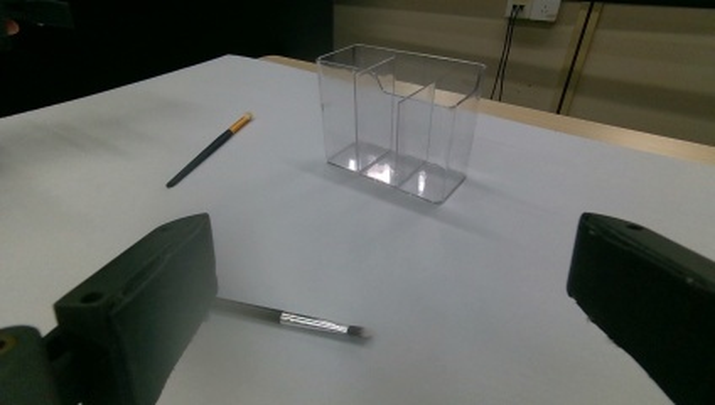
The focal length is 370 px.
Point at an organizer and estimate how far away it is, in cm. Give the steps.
Location: (371, 129)
Edge pixels: (322, 111), (472, 135)
Span in pixels = √((472 - 322)² + (135 - 111)²) = 152 px
Real span ≈ 13.0 cm
Depth = focal length · real span / span in pixels = 370 · 13.0 / 152 = 31.6 cm
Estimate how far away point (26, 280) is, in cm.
25.0
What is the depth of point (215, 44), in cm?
114.5
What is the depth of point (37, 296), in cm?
23.9
